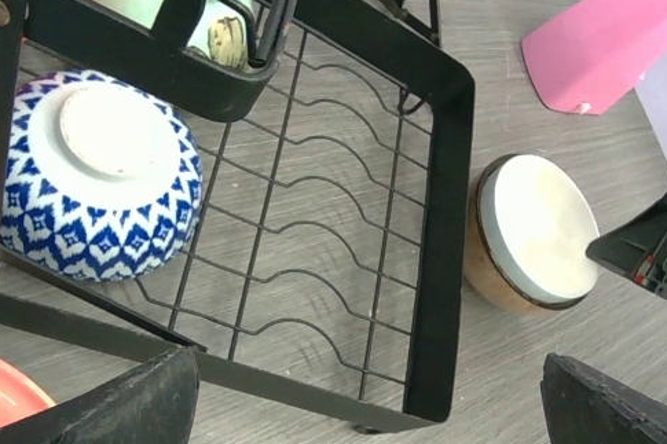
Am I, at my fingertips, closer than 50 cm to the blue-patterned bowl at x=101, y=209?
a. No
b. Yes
b.
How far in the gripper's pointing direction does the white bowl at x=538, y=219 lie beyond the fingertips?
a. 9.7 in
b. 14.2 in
a.
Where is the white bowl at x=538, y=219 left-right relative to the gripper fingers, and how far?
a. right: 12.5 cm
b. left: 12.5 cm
a.
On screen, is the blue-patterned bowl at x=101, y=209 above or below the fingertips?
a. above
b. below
a.
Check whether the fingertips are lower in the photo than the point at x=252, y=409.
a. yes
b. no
b.
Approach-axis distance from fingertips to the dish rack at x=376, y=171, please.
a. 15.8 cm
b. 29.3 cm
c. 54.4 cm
b.
